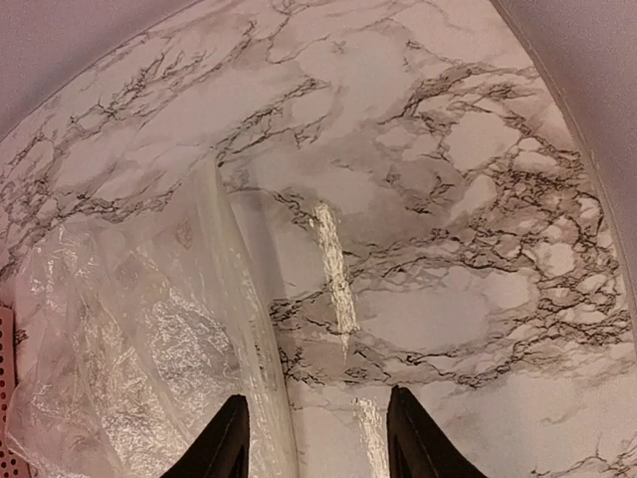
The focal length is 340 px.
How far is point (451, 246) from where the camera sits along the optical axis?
8.06 inches

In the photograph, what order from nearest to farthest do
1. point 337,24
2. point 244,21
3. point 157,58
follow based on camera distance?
point 337,24, point 244,21, point 157,58

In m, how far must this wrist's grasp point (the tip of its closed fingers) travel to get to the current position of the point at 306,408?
0.129

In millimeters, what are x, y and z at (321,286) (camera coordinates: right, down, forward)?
(8, 32, 220)

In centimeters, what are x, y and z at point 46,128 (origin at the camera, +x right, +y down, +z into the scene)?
(-35.0, -14.2, 34.7)

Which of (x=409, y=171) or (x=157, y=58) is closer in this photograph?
(x=409, y=171)

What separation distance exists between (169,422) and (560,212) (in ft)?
1.069

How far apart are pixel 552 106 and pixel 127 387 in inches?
16.05

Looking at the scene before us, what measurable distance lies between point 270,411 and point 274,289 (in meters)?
0.081

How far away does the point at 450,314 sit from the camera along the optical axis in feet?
0.647

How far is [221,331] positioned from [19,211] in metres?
0.342

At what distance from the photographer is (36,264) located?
301 millimetres

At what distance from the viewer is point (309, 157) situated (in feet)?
0.786

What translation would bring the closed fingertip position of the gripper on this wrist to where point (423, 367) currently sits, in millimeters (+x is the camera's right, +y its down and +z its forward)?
(69, 30, 101)

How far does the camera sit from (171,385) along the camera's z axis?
0.233 m

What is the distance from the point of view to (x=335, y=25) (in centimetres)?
25.8

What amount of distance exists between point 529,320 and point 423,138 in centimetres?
14.0

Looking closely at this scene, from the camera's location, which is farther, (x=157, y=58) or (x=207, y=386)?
(x=157, y=58)

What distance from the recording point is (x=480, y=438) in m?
0.176

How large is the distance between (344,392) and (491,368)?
95 mm

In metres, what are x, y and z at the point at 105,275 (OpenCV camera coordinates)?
(-0.183, 0.035, 0.268)

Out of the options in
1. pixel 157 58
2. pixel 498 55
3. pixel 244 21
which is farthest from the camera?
pixel 157 58

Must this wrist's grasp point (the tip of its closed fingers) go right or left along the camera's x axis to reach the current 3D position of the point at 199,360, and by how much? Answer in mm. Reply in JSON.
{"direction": "left", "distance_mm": 82}

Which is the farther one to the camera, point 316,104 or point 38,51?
point 38,51

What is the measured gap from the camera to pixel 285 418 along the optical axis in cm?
20.3

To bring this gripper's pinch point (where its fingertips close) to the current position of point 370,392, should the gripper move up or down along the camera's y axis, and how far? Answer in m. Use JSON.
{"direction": "down", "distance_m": 0.047}

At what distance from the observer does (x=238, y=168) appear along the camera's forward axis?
252 mm
